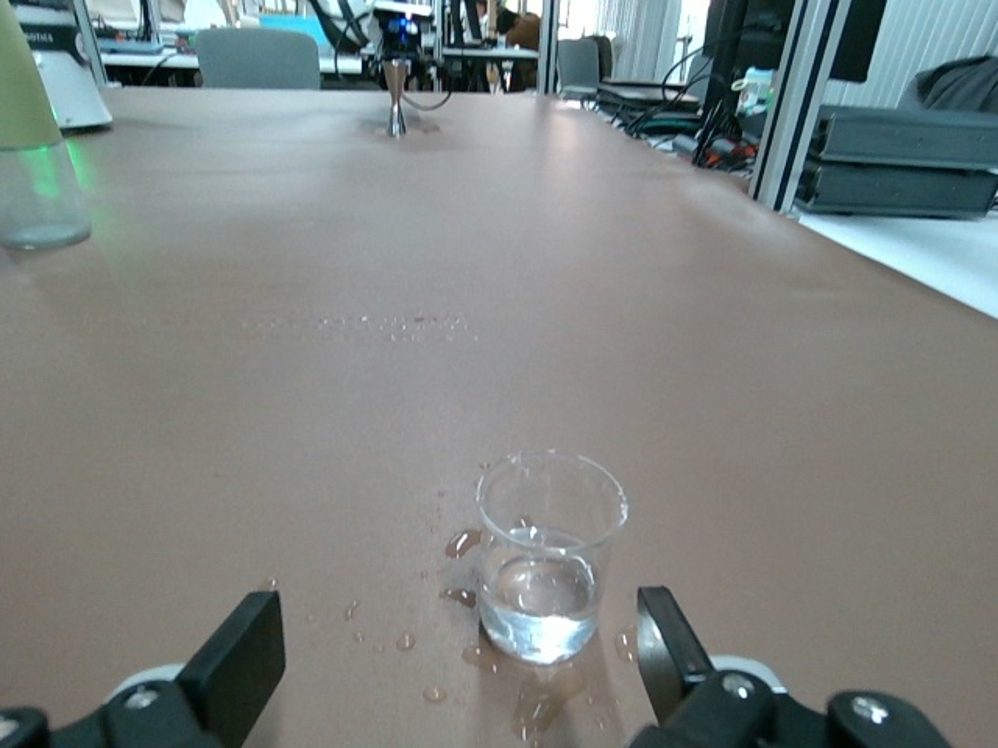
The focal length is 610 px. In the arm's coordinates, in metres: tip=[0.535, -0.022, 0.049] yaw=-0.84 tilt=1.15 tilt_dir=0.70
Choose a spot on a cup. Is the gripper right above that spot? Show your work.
Cup: at (559, 549)
Going straight down, the gripper lands at: (459, 720)
Gap right in the picture ≈ 0.035 m
Gap up in the picture ≈ 0.055 m
Picture right, in the arm's axes = (cos(yaw), sin(yaw)) = (cos(-0.84), sin(-0.84)) = (0.667, -0.745)
Picture up, in the arm's axes = (-sin(yaw), cos(yaw)) = (0.745, 0.667)
Move = gap right × picture right + gap up × picture up = 0.035 × (0.667, -0.745) + 0.055 × (0.745, 0.667) = (0.064, 0.011) m
Goal = tip + move = (0.535, -0.022) + (0.064, 0.011) = (0.599, -0.011) m
Distance to move = √(0.064² + 0.011²) = 0.065 m
Lined up (within 0.02 m)? 0.065 ≥ 0.02, so no
